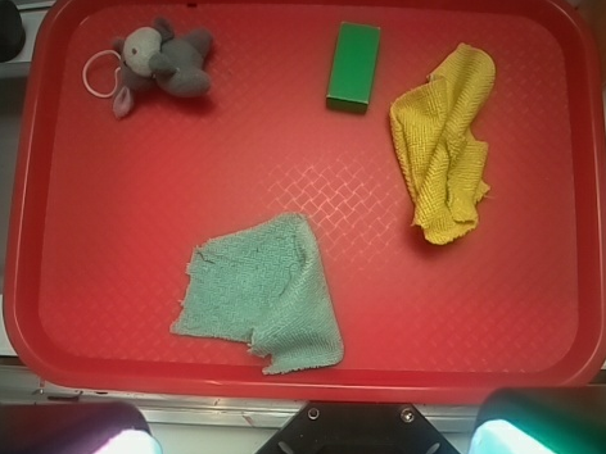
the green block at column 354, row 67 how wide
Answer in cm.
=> 3.1 cm
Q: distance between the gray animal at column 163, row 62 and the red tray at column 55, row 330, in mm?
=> 198 mm
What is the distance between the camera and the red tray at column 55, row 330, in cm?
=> 29.4 cm
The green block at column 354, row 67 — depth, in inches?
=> 11.7 in
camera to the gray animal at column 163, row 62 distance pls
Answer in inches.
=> 10.4 in
